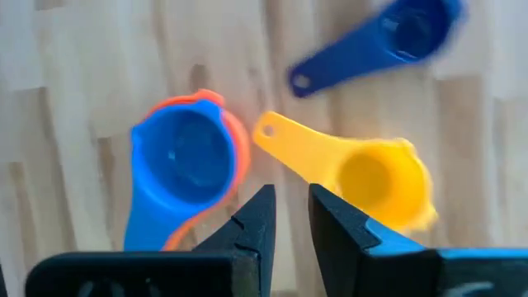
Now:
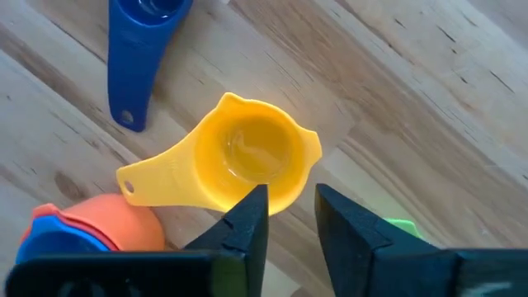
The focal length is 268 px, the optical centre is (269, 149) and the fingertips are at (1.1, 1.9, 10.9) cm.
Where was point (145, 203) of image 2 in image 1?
[272, 152]
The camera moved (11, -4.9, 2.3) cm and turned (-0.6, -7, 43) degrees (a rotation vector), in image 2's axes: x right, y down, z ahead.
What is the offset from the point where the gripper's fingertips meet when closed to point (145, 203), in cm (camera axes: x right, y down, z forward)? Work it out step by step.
Match in image 1: (272, 152)
Lens distortion: small
With the camera's turn undone = (272, 152) rotated by (0.6, 7, -43) degrees = (302, 135)
Parallax in x = 302 - 145 = 157 px
Pixels from centre = 302 - 269 = 33 px
Depth = (focal length × move right - pixels from centre × move ahead) / parallax = (268 × 11 - 33 × 2.3) / 157 = (2948 - 75.9) / 157 = 2872.1 / 157 = 18.3 cm
Right of the camera = (x - centre x) × depth / focal length = (145 - 269) × 18.3 / 268 = -8.5 cm
Down from the camera = (y - centre y) × depth / focal length = (203 - 149) × 18.3 / 268 = 3.7 cm
From the fingertips = (right, down, depth) - fingertips = (-8.5, 3.7, 18.3) - (1.1, 1.9, 10.9) = (-9.6, 1.8, 7.4) cm
Is that point where the fingertips would close? no
